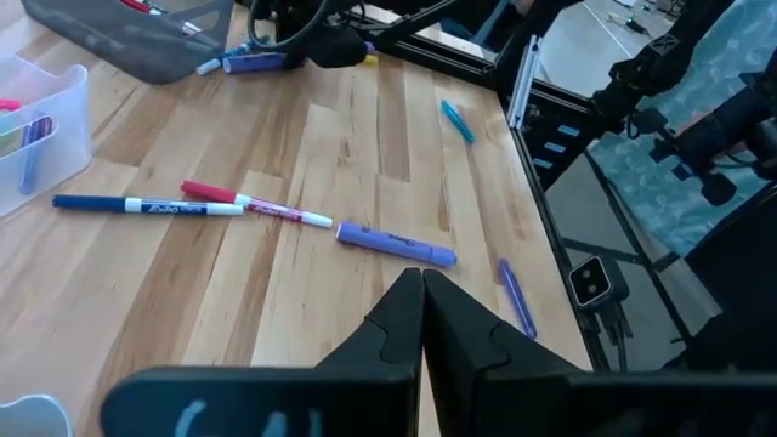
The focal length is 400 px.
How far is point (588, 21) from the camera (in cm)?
437.8
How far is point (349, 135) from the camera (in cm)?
48.4
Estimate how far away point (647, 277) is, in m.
2.012
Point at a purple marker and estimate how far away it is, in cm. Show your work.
Position in the image: (355, 234)
Opposite edges: (338, 230), (455, 259)
Size in pixels = sqrt((455 - 338)^2 + (259 - 230)^2) = 121 px
Actual size: about 11.8 cm
Depth = focal length * actual size / size in pixels = 400 * 11.8 / 121 = 39.0 cm
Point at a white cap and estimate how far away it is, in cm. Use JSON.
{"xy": [311, 219], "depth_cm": 37.2}
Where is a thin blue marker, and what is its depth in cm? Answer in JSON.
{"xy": [106, 204], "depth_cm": 30.7}
